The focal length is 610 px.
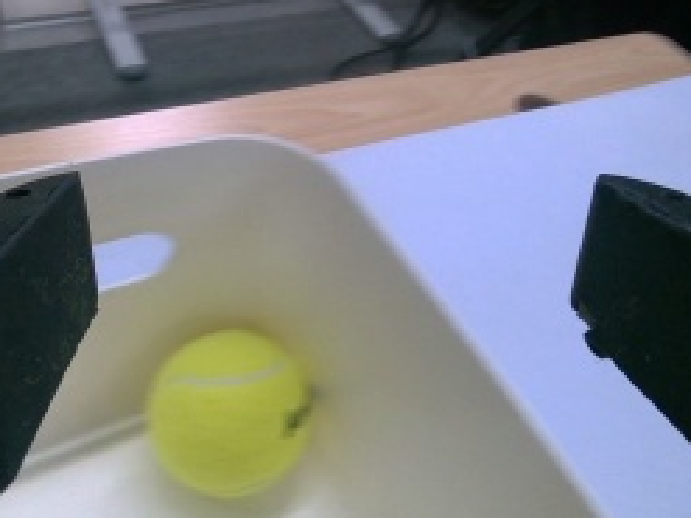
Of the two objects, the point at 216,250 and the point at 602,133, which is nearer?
the point at 216,250

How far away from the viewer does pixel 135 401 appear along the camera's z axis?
0.896ft

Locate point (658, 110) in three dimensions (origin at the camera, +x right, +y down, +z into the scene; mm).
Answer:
(281, -134, 570)

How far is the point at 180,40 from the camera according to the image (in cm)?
165.9

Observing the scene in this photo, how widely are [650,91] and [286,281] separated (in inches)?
19.69

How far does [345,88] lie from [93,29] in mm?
1373

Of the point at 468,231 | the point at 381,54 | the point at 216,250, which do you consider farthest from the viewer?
the point at 381,54

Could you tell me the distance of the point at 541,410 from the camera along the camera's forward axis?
0.33 metres

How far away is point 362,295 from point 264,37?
1.71 metres

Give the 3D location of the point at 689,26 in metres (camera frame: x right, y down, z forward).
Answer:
(0.768, -0.521, 1.422)

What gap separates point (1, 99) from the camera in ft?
4.45

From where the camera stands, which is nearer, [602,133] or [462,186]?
[462,186]

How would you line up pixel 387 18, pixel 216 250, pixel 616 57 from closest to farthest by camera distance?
1. pixel 216 250
2. pixel 616 57
3. pixel 387 18

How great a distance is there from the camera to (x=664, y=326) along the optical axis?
0.283ft

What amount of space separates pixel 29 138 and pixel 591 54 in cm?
55.7

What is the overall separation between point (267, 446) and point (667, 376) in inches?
6.70

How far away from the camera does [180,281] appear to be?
0.777 ft

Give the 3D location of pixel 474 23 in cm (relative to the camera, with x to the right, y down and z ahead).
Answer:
(42.7, -78.9, 207.7)

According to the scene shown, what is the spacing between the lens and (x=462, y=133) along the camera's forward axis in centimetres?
48.2

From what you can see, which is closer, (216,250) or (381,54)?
(216,250)

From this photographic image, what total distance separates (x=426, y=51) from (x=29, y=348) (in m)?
1.95

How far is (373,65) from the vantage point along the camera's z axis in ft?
5.84

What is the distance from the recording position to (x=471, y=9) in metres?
2.14
